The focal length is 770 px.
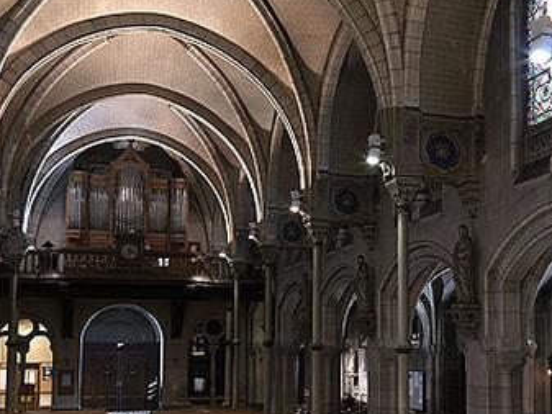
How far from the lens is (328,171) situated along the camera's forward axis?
17899 mm

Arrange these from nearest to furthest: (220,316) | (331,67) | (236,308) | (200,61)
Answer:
(331,67) < (200,61) < (236,308) < (220,316)

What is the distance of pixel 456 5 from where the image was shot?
1329 cm

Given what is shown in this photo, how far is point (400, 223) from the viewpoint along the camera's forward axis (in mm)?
13297

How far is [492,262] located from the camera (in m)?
12.6

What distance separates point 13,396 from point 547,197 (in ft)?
84.9

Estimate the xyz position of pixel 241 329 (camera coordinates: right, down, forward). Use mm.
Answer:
(-1331, 5037, 31500)

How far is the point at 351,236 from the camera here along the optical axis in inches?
799

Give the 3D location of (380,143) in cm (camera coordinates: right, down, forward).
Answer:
(176, -104, 1278)

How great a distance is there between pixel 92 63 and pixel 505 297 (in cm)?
1591

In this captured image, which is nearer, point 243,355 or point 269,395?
point 269,395

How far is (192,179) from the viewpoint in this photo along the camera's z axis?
3523cm

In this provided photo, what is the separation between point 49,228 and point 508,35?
83.8 ft

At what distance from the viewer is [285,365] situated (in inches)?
961

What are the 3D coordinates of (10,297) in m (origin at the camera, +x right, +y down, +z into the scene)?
(-8.71, 3.09, 26.96)

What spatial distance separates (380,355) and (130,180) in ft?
61.4

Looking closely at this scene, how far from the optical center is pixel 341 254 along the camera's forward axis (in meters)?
20.6

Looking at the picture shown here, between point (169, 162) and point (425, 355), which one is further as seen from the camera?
point (169, 162)

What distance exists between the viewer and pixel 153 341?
34.3 meters

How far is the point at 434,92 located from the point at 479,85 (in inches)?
32.3

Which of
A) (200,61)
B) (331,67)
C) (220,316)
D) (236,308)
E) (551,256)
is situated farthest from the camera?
(220,316)

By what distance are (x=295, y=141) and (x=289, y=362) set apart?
340 inches

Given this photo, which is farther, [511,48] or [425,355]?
[425,355]
